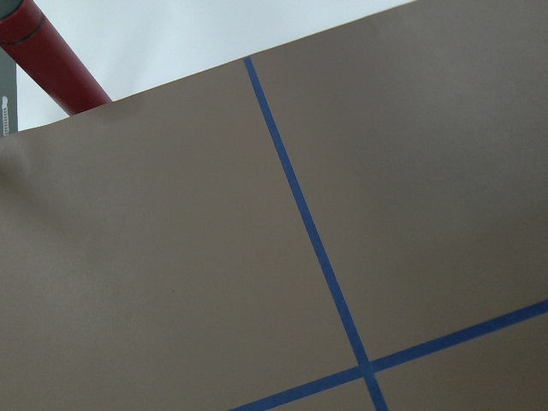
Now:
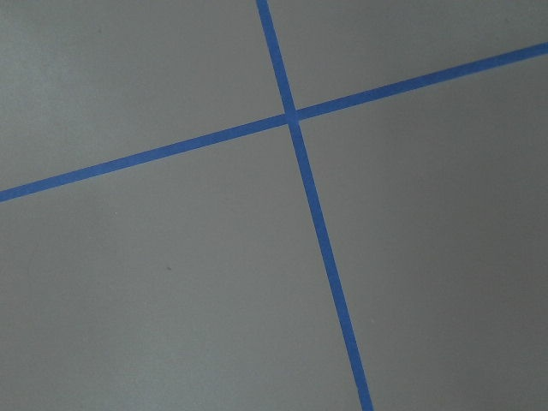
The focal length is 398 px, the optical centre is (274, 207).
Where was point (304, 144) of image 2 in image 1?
[383, 399]
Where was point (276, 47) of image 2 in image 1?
[342, 299]
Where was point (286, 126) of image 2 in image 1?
[362, 379]
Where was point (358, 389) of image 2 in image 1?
out of view
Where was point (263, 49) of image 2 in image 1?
[329, 302]
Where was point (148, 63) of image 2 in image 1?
[221, 321]
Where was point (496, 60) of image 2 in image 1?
out of view
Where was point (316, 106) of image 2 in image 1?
[389, 357]
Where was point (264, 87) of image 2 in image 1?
[334, 340]
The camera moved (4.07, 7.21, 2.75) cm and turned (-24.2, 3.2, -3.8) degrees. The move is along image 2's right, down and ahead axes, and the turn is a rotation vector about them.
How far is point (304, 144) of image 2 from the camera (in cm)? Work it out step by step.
In image 1: (383, 399)
Lens distortion: small
With the camera's turn undone = (383, 399) rotated by (24.2, -3.2, 3.8) degrees = (343, 222)
Disparity in y = 222 − 144 = 78 px
Pixels from centre = 222 − 207 = 15 px
Depth = (focal length × move down − pixels from centre × move ahead) ÷ disparity = (398 × 7.21 − 15 × 2.75) ÷ 78 = (2869.58 − 41.25) ÷ 78 = 2828.33 ÷ 78 = 36.3 cm
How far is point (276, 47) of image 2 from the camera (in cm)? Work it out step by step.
In image 1: (342, 299)
Lens distortion: small
With the camera's turn undone = (342, 299) rotated by (24.2, -3.2, 3.8) degrees = (318, 132)
Disparity in y = 132 − 47 = 85 px
Pixels from centre = 132 − 207 = -75 px
Depth = (focal length × move down − pixels from centre × move ahead) ÷ disparity = (398 × 7.21 − (-75) × 2.75) ÷ 85 = (2869.58 − (-206.25)) ÷ 85 = 3075.83 ÷ 85 = 36.2 cm
